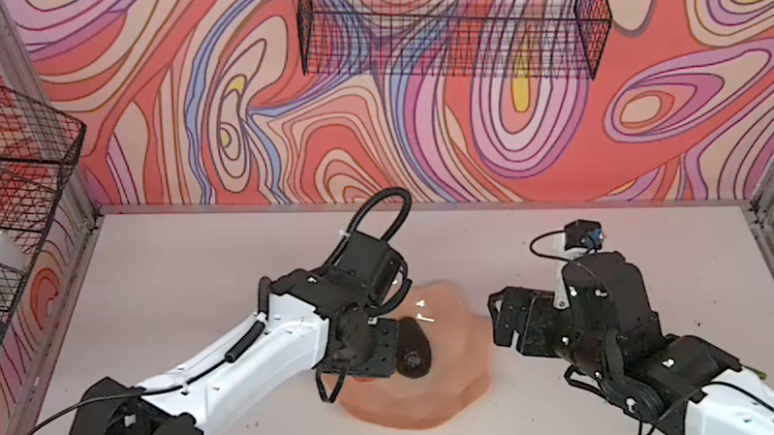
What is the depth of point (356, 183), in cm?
124.7
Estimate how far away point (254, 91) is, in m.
1.102
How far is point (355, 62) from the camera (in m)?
1.075
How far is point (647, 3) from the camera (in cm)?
101.0
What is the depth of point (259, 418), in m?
0.978
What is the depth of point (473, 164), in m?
1.225
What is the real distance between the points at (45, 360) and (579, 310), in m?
0.839
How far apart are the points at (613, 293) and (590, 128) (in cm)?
63.7
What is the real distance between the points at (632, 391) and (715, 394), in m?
0.065
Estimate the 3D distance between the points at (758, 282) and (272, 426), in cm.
80.2
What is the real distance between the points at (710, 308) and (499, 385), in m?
0.373
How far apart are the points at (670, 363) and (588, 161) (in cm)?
69.4
